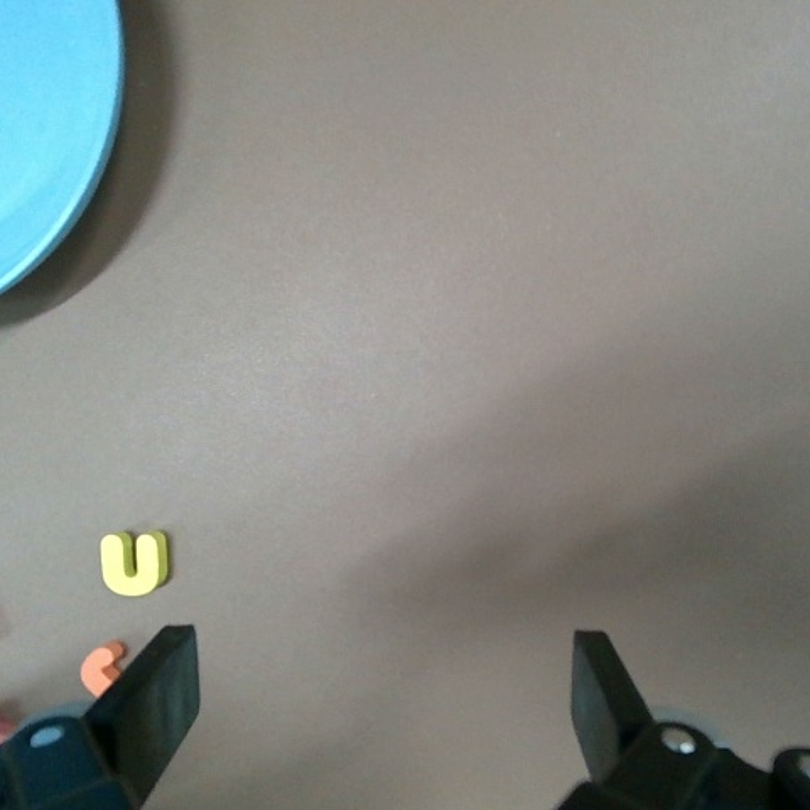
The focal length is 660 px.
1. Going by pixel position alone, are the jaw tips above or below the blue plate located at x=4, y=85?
In the picture, the jaw tips are below the blue plate located at x=4, y=85.
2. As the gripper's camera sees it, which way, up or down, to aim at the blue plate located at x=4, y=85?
Nudge it up.
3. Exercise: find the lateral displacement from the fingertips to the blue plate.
6.3 inches left, roughly.
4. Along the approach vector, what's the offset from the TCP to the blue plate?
Estimated 4.6 inches.
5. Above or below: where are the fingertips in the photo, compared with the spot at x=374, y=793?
In the photo, the fingertips are above the spot at x=374, y=793.
